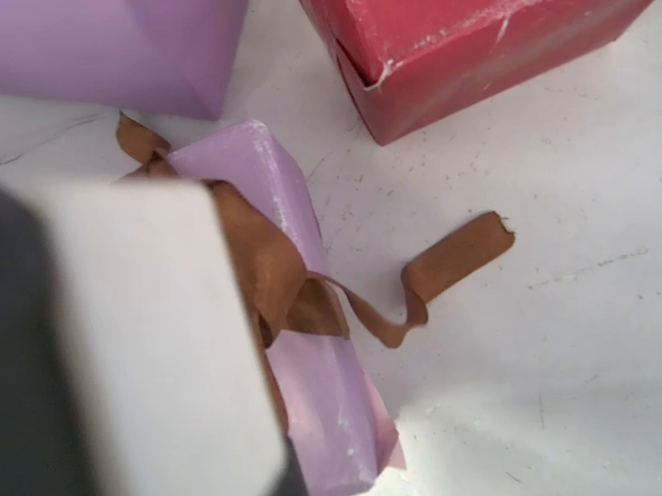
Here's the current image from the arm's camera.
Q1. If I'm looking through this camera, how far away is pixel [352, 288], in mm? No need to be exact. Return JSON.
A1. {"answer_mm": 226}

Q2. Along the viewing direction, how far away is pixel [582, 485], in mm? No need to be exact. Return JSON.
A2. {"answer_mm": 207}

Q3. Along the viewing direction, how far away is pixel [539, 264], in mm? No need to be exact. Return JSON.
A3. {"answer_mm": 224}

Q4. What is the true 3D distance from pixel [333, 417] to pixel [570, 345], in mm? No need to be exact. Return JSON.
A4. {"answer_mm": 134}

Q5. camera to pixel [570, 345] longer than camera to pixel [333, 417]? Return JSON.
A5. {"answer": true}

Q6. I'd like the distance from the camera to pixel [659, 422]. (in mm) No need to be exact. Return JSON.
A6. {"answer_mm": 210}

